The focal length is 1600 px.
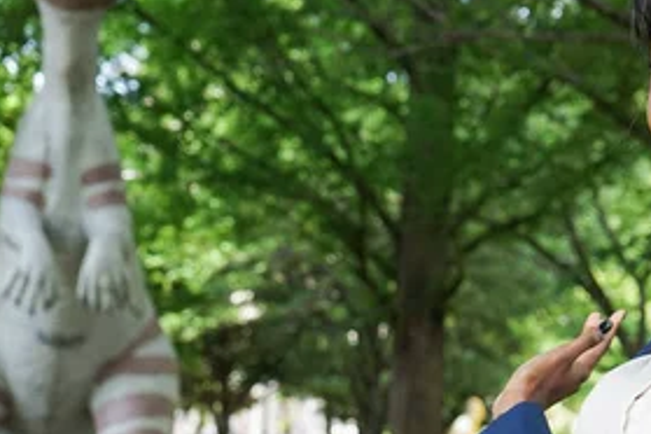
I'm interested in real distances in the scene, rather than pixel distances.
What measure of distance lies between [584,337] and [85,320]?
5.71 metres

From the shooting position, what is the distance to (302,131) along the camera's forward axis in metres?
12.2

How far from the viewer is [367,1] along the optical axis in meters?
11.7

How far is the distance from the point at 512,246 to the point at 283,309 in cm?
461

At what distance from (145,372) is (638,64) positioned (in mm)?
3342

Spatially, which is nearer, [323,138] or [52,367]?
[52,367]

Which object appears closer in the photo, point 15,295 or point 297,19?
point 15,295

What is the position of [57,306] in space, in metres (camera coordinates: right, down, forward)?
(-1.22, 0.41, 7.43)

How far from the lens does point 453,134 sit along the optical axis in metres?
11.5

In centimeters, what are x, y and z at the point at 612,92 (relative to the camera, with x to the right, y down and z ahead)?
(176, -77, 969)

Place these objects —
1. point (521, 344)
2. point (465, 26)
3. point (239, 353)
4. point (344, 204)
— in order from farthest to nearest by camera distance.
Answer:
point (239, 353) > point (521, 344) > point (344, 204) > point (465, 26)

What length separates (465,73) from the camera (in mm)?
11958

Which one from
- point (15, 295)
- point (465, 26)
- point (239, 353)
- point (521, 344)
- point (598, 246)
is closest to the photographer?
point (15, 295)

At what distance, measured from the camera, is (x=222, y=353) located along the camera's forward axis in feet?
80.9

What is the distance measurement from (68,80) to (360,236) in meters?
6.19

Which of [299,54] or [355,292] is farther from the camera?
[355,292]

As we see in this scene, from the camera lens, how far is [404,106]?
12.5 metres

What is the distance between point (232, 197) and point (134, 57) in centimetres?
136

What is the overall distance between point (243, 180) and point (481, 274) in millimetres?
5919

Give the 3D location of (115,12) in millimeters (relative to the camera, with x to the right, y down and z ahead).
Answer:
(-1578, -1542, 12266)

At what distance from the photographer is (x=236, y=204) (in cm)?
1353

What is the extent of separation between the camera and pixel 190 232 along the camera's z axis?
15304 mm

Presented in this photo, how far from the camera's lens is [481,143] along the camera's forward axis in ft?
37.7
